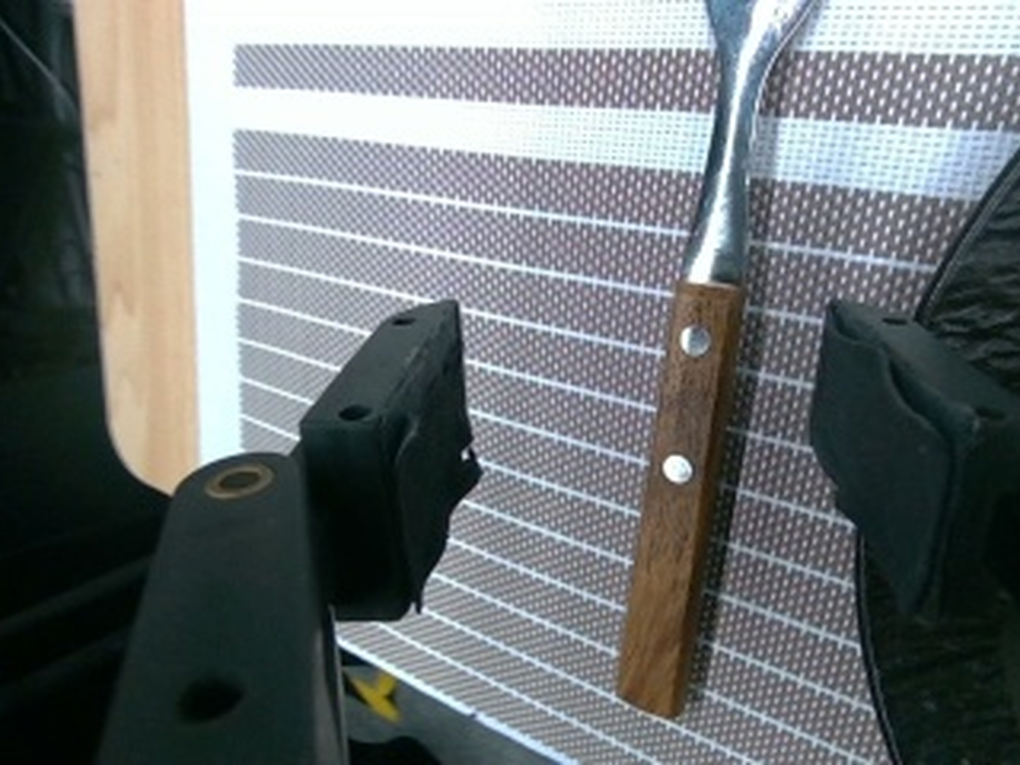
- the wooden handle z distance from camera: 138 mm.
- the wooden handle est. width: 14 mm.
